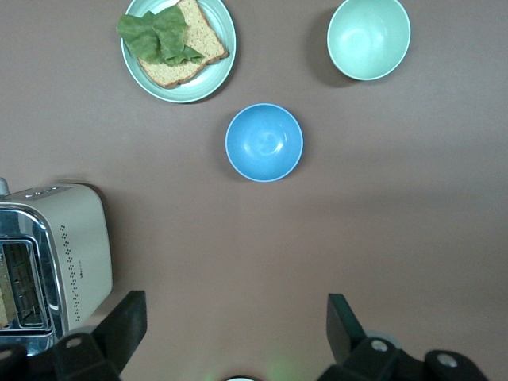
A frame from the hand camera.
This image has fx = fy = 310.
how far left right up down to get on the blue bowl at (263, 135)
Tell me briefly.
Just 0.02 m to the right and 0.13 m up.

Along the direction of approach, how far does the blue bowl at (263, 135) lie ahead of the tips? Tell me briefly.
The blue bowl at (263, 135) is 0.42 m ahead.

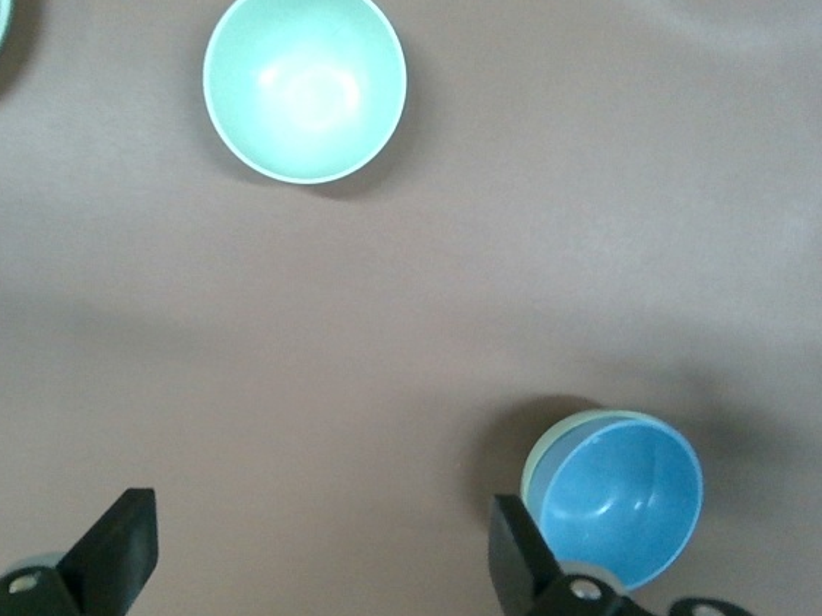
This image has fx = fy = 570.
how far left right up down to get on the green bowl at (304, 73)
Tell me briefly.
Just 0.03 m to the left and 0.22 m up.

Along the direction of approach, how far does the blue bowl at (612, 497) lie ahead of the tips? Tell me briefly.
The blue bowl at (612, 497) is 0.28 m ahead.

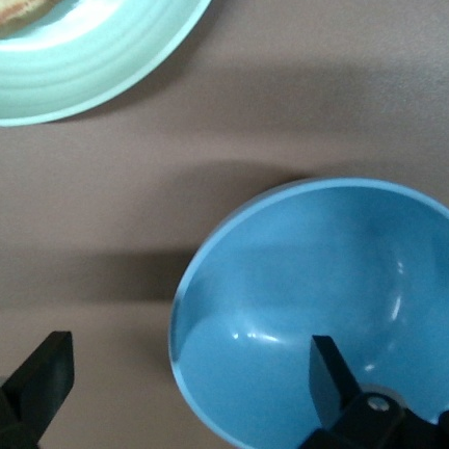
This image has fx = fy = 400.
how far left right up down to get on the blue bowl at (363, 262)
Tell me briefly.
Just 0.09 m to the right and 0.03 m up.

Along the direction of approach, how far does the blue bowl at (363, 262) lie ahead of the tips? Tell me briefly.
The blue bowl at (363, 262) is 0.04 m ahead.

